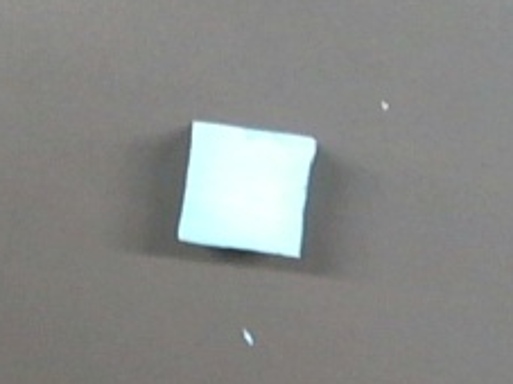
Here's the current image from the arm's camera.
From the image, the width of the light blue block at pixel [249, 175] is estimated at 6.3 cm.
The image puts the light blue block at pixel [249, 175] at a depth of 45.4 cm.
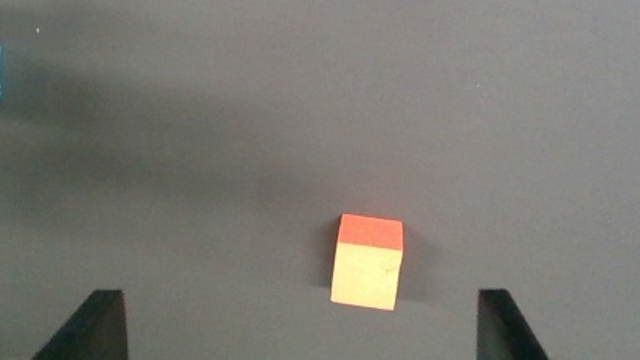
From the image, the width of the orange block at pixel [372, 242] is estimated at 5.8 cm.
The image puts the orange block at pixel [372, 242] at a depth of 55.5 cm.
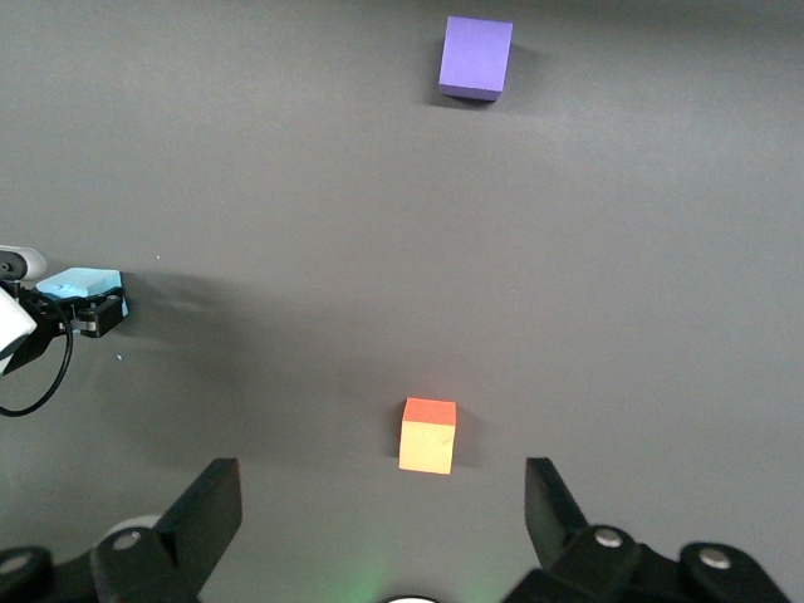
The image puts the purple block at pixel [475, 44] at a depth of 45.6 cm.
